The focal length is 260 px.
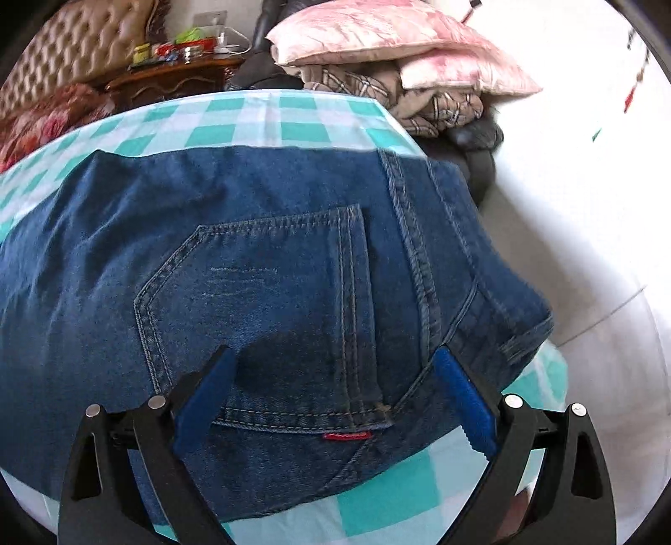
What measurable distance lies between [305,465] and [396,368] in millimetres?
62

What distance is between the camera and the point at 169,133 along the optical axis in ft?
0.758

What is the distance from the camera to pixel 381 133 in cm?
30.3

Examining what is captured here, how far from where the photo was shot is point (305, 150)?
182 millimetres

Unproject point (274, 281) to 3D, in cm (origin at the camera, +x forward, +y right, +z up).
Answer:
(12.9, -3.2, -0.1)

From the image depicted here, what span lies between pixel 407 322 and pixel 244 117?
309 mm

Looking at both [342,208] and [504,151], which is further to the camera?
[504,151]

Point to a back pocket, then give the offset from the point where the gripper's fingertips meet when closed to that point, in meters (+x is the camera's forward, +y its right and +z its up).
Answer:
[268, 302], offset (-0.006, -0.035, 0.025)

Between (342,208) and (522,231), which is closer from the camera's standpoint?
(342,208)

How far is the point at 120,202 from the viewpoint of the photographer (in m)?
0.136

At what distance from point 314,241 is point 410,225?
63mm

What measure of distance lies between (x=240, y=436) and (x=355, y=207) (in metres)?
0.142

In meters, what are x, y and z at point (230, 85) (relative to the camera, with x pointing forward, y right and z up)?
(0.439, -0.249, 0.448)

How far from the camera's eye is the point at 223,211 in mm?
147

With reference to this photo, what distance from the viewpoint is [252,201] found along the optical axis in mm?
154

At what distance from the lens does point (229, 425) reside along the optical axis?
0.291 feet

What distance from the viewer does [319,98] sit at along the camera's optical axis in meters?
0.346

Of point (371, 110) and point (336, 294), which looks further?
point (371, 110)
